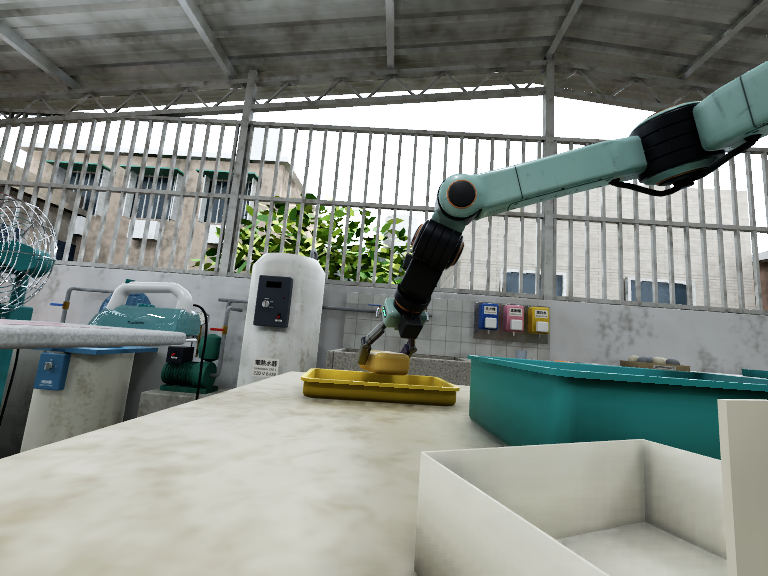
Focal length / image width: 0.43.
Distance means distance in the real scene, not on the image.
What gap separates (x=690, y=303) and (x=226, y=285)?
10.540 feet

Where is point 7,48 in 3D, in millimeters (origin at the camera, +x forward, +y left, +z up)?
(2507, 2694, 1714)

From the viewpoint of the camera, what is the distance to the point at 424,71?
8.880ft

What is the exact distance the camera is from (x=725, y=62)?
8.403 feet

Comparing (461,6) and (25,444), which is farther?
(461,6)

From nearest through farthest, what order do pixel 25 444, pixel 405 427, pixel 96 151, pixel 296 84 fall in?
pixel 405 427 → pixel 25 444 → pixel 296 84 → pixel 96 151

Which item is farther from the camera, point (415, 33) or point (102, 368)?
point (415, 33)

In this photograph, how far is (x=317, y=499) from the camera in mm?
172

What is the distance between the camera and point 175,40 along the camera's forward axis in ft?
8.156

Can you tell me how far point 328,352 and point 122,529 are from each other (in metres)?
1.697

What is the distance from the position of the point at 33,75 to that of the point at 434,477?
13.793 feet

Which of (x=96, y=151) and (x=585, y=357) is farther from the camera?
(x=96, y=151)

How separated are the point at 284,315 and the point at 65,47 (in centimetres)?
262.2

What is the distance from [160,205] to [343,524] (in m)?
11.646

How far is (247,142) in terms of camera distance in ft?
8.817

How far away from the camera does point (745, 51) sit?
7.954 ft

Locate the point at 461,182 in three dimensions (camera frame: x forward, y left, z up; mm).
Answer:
(368, -81, 111)

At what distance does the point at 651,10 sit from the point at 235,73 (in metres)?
2.965

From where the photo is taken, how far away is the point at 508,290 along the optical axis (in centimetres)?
708.0

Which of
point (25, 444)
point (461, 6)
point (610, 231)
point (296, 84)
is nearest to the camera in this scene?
point (25, 444)

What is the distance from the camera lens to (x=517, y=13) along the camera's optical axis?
2413 mm

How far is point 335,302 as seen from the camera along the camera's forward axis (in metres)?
2.428

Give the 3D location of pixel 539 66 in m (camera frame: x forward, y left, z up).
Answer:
(2.700, -1.198, 1.707)
